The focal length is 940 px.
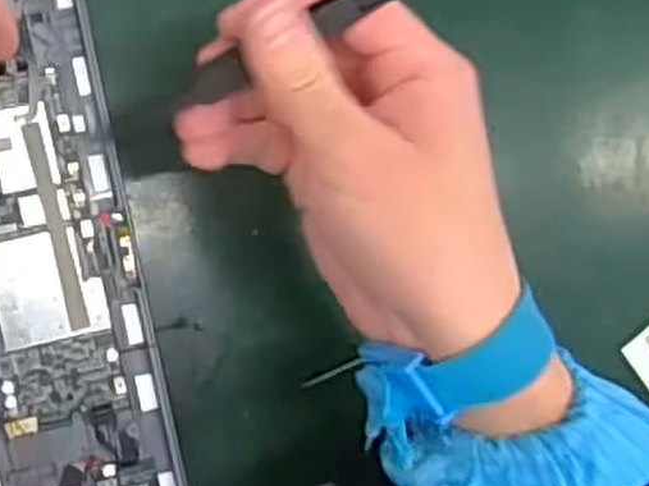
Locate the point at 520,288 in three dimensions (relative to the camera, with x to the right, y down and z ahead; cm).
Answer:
(5.5, 1.4, 31.0)

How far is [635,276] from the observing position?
446mm

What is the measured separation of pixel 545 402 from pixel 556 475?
2.1 centimetres

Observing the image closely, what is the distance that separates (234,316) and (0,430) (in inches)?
4.12

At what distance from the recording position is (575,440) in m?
0.30

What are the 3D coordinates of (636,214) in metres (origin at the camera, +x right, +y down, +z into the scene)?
(0.125, -0.013, 0.447)

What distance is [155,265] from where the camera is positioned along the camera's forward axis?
362mm

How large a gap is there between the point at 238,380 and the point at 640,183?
19.4 centimetres

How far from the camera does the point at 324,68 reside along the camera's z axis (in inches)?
11.21

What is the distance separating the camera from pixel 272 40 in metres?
0.28

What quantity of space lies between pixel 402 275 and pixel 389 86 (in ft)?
0.19

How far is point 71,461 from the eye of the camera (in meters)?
0.33

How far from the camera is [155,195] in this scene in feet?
1.18

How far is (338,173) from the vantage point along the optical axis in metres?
0.28

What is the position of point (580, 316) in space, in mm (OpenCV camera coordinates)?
(102, 31, 439)

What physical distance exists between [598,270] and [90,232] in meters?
0.23

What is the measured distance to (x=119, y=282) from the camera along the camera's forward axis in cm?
32.8
